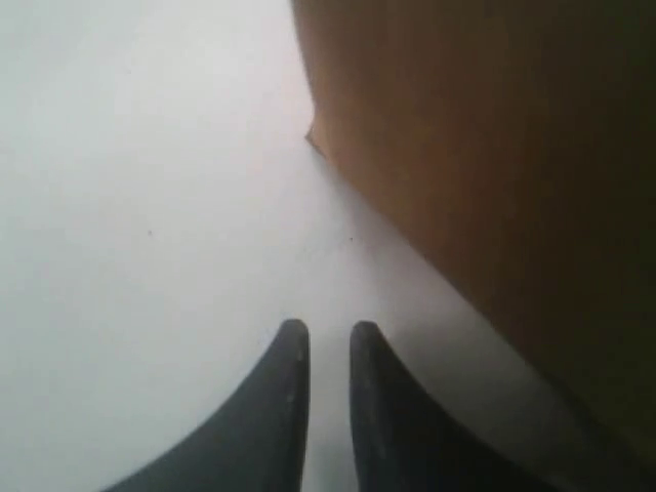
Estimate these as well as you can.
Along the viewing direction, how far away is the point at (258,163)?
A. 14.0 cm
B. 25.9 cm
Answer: A
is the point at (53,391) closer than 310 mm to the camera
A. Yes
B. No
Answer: A
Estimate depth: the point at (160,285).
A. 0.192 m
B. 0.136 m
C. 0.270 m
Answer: B
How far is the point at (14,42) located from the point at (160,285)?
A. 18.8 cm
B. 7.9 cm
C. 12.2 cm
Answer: B
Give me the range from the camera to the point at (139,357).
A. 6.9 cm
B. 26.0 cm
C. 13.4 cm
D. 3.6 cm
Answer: C
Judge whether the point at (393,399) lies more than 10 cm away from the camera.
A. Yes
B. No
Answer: B
